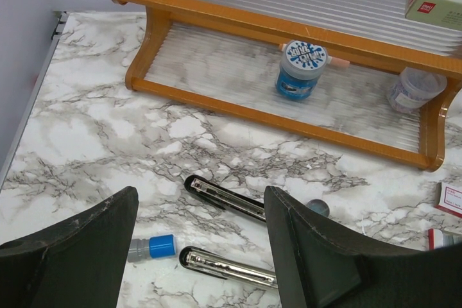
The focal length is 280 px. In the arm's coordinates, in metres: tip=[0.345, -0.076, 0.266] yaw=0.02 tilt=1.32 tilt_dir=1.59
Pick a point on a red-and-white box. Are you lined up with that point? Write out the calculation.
Red-and-white box: at (459, 202)
Going straight down, the gripper lands at: (206, 249)
Offset right in the picture ≈ 0.359 m
Offset up in the picture ≈ 0.062 m
Picture right, in the arm's axes = (cos(yaw), sin(yaw)) = (cos(0.02), sin(0.02)) = (1.000, 0.020)
Picture up, in the arm's axes = (-sin(yaw), cos(yaw)) = (-0.020, 1.000)
Move = offset right × picture right + offset up × picture up = 0.359 × (1.000, 0.020) + 0.062 × (-0.020, 1.000) = (0.358, 0.069) m
Goal = tip + move = (0.345, -0.076) + (0.358, 0.069) = (0.703, -0.007) m
Length of the move = √(0.358² + 0.069²) = 0.365 m
Lined up (within 0.02 m)? 0.365 ≥ 0.02, so no
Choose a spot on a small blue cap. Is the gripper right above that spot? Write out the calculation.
Small blue cap: at (161, 243)
Going straight down, the gripper lands at: (206, 249)
Offset right in the picture ≈ -0.058 m
Offset up in the picture ≈ 0.007 m
Picture right, in the arm's axes = (cos(yaw), sin(yaw)) = (cos(0.02), sin(0.02)) = (1.000, 0.020)
Picture up, in the arm's axes = (-sin(yaw), cos(yaw)) = (-0.020, 1.000)
Move = offset right × picture right + offset up × picture up = -0.058 × (1.000, 0.020) + 0.007 × (-0.020, 1.000) = (-0.058, 0.006) m
Goal = tip + move = (0.345, -0.076) + (-0.058, 0.006) = (0.287, -0.070) m
Length of the move = √((-0.058)² + 0.006²) = 0.058 m
Lined up (within 0.02 m)? 0.058 ≥ 0.02, so no
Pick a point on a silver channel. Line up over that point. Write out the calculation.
Silver channel: at (230, 200)
Going straight down, the gripper lands at: (206, 249)
Offset right in the picture ≈ 0.032 m
Offset up in the picture ≈ 0.063 m
Picture right, in the arm's axes = (cos(yaw), sin(yaw)) = (cos(0.02), sin(0.02)) = (1.000, 0.020)
Picture up, in the arm's axes = (-sin(yaw), cos(yaw)) = (-0.020, 1.000)
Move = offset right × picture right + offset up × picture up = 0.032 × (1.000, 0.020) + 0.063 × (-0.020, 1.000) = (0.031, 0.064) m
Goal = tip + move = (0.345, -0.076) + (0.031, 0.064) = (0.376, -0.012) m
Length of the move = √(0.031² + 0.064²) = 0.071 m
Lined up before the move (within 0.02 m)? 0.071 ≥ 0.02, so no
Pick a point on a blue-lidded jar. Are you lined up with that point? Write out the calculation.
Blue-lidded jar: at (302, 64)
Going straight down, the gripper lands at: (206, 249)
Offset right in the picture ≈ 0.137 m
Offset up in the picture ≈ 0.244 m
Picture right, in the arm's axes = (cos(yaw), sin(yaw)) = (cos(0.02), sin(0.02)) = (1.000, 0.020)
Picture up, in the arm's axes = (-sin(yaw), cos(yaw)) = (-0.020, 1.000)
Move = offset right × picture right + offset up × picture up = 0.137 × (1.000, 0.020) + 0.244 × (-0.020, 1.000) = (0.132, 0.247) m
Goal = tip + move = (0.345, -0.076) + (0.132, 0.247) = (0.477, 0.171) m
Length of the move = √(0.132² + 0.247²) = 0.280 m
Lined up (within 0.02 m)? 0.280 ≥ 0.02, so no
